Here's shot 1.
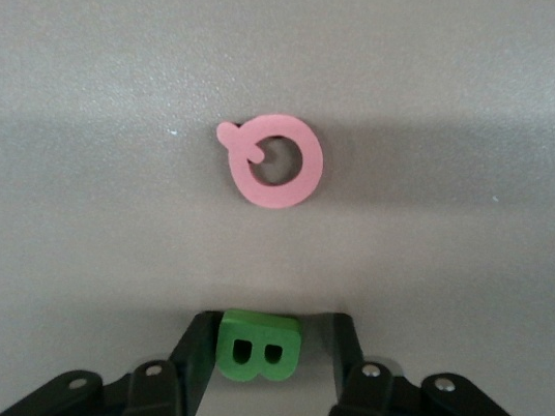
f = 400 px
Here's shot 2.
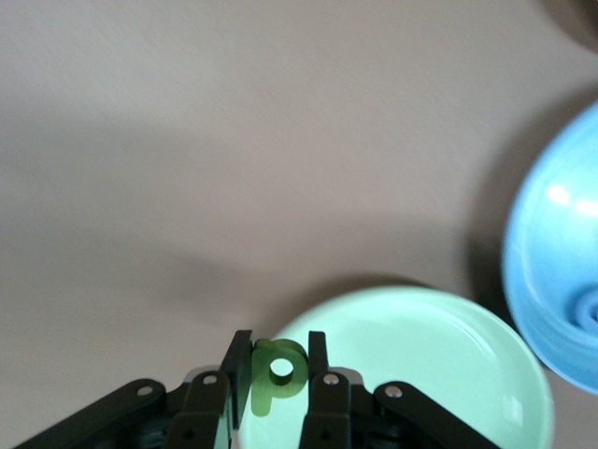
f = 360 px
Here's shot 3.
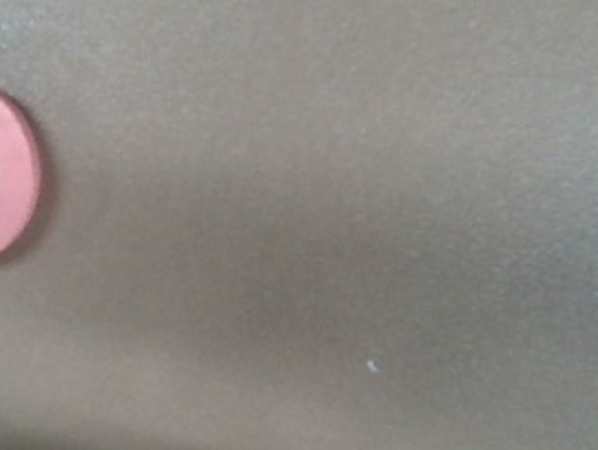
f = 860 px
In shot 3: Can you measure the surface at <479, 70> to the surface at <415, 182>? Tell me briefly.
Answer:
Roughly 2.1 cm.
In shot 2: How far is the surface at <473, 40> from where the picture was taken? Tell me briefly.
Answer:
The camera is 21.1 cm from the surface at <473, 40>.
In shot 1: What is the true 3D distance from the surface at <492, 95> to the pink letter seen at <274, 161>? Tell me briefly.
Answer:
It's about 8.0 cm.
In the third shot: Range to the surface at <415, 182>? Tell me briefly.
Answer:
Around 15.0 cm.
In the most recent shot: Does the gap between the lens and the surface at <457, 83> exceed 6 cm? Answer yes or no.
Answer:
Yes.
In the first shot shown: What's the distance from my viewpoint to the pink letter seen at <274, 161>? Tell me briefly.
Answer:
The depth is 14.6 cm.
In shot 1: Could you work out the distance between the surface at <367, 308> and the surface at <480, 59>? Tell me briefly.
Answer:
Estimated: 10.0 cm.
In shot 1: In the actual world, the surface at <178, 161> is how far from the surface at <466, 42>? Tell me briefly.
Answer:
roughly 11.0 cm
